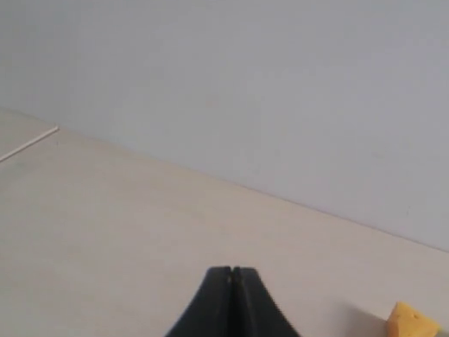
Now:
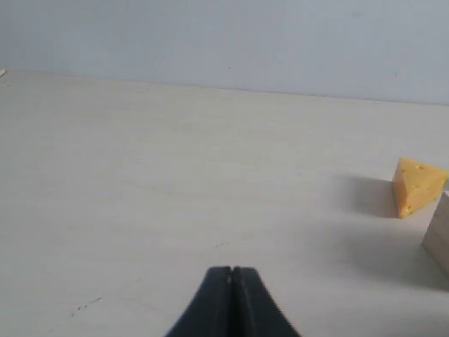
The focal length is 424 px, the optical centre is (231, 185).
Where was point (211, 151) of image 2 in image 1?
[224, 249]
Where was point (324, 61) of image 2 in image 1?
[343, 186]
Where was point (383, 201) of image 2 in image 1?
out of view
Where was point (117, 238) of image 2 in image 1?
[124, 319]
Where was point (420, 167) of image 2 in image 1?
[415, 315]
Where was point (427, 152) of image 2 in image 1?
[424, 297]
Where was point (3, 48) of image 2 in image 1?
[61, 109]
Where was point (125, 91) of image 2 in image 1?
[159, 170]
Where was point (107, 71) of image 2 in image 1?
[147, 149]
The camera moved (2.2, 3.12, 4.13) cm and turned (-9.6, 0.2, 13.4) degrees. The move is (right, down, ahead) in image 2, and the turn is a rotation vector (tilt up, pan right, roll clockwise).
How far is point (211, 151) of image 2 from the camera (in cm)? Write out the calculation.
Same point in image 1: (224, 249)
Lens distortion: small
With the camera's turn undone = (224, 249) rotated by (9.6, -0.2, -13.4) degrees = (229, 178)
Parallax in y = 178 - 151 = 27 px
Pixels from centre = 178 - 185 = -7 px
Depth = (focal length × move down - pixels from centre × move ahead) / parallax = (424 × 3.12 - (-7) × 4.13) / 27 = (1322.88 - (-28.91)) / 27 = 1351.79 / 27 = 50.1 cm
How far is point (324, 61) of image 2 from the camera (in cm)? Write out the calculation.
Same point in image 1: (343, 186)
Lens distortion: small
With the camera's turn undone = (343, 186) rotated by (9.6, -0.2, -13.4) degrees = (332, 88)
Parallax in y = 88 - 61 = 27 px
Pixels from centre = 88 - 185 = -97 px
Depth = (focal length × move down - pixels from centre × move ahead) / parallax = (424 × 3.12 - (-97) × 4.13) / 27 = (1322.88 - (-400.61)) / 27 = 1723.49 / 27 = 63.8 cm
